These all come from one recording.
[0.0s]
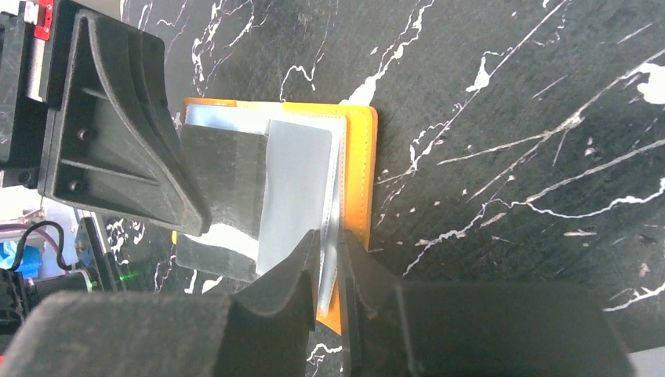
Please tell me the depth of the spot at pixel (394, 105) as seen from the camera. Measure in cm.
13.6 centimetres
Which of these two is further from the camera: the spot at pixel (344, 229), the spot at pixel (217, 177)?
the spot at pixel (217, 177)
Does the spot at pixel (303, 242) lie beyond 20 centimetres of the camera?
no
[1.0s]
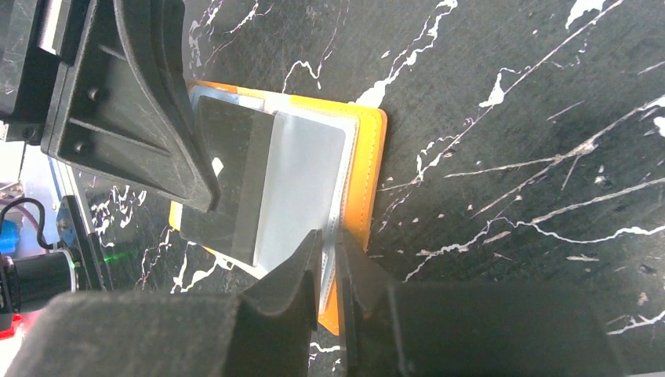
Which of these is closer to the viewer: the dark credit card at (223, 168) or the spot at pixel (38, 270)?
the dark credit card at (223, 168)
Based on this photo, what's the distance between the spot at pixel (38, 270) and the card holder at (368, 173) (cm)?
42.4 centimetres
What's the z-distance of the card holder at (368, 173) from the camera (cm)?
13.9 centimetres
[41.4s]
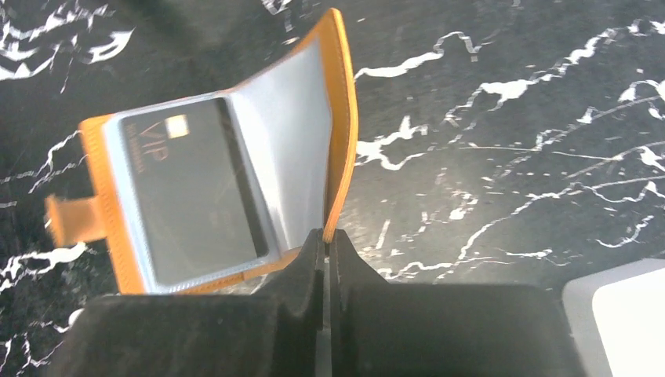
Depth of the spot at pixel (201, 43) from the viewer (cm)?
19.4 centimetres
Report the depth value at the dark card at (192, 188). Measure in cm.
17.1 centimetres
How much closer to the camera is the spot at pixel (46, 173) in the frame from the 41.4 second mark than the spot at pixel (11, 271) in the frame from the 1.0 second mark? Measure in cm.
17.8 centimetres
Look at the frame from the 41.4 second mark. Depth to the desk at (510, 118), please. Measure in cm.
20.4 centimetres
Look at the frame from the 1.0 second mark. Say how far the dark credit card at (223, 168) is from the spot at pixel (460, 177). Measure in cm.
13.2 centimetres
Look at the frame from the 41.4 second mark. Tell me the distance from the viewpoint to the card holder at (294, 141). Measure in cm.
17.0 centimetres
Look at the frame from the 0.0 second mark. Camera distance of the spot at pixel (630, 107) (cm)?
9.0 centimetres
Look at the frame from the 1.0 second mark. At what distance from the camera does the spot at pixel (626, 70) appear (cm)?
9.2 centimetres
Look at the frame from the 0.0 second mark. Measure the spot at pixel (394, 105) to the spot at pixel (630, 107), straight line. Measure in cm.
7.3 centimetres
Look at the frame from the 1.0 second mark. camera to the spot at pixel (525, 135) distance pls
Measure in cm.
10.8 centimetres
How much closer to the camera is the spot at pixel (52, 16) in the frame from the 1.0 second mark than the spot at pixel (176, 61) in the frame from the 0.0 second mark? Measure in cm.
10.9 centimetres
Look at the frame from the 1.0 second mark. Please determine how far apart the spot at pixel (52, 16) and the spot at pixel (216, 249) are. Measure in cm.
13.8 centimetres
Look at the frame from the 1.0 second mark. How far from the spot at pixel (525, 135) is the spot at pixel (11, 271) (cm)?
48.5 centimetres
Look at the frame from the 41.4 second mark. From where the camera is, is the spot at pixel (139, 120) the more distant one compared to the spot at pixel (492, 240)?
no
